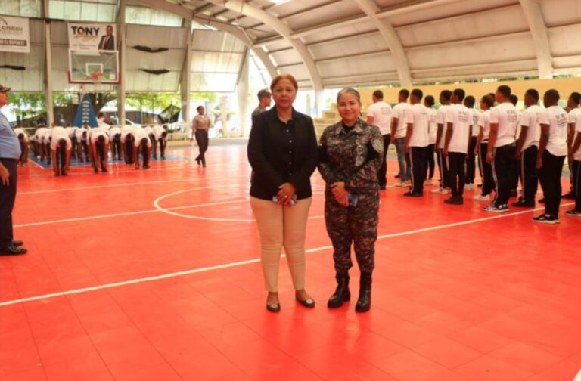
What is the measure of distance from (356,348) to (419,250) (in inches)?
96.8

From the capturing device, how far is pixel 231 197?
29.8 ft

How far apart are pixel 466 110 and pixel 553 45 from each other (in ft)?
36.8

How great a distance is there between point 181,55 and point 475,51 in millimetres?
15042

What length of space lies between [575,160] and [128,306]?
6.23m

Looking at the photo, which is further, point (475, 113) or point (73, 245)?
point (475, 113)

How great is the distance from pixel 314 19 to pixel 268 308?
73.0 ft

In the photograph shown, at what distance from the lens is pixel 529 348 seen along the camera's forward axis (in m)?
3.18

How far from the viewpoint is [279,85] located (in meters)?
3.60

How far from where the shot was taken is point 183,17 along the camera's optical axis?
26922mm

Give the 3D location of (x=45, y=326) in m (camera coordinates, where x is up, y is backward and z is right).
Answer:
(-0.92, -3.54, -1.67)

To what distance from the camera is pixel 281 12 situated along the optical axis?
24828 mm

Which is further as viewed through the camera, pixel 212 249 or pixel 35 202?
pixel 35 202

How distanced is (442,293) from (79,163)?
45.9 feet

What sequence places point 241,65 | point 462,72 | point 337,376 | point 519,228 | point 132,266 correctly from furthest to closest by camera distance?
point 241,65
point 462,72
point 519,228
point 132,266
point 337,376

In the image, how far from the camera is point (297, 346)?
321cm

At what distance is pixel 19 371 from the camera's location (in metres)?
2.89

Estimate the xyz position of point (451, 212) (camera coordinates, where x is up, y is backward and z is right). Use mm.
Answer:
(-311, -7516, 2319)

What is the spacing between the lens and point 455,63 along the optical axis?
20469 millimetres

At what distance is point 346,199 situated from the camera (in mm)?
3633

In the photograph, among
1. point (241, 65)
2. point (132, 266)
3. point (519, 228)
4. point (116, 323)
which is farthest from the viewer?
point (241, 65)

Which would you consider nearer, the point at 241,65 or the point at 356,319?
the point at 356,319

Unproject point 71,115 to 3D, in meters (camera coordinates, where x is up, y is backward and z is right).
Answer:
(3.64, -25.16, -10.58)
